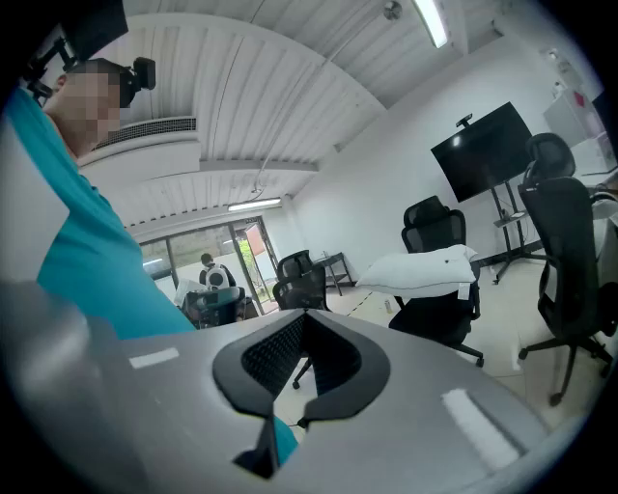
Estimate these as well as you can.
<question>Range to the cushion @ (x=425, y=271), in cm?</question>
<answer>roughly 61.1 centimeters</answer>
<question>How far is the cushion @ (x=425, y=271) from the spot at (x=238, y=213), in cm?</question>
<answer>roughly 385.6 centimeters</answer>
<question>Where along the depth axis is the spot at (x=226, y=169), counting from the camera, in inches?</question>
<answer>roughly 75.4 inches</answer>
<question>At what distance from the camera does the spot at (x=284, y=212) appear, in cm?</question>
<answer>roughly 410.6 centimeters</answer>
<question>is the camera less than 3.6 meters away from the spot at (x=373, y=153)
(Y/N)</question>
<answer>Y</answer>
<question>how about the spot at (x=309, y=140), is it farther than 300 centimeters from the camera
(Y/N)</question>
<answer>N</answer>
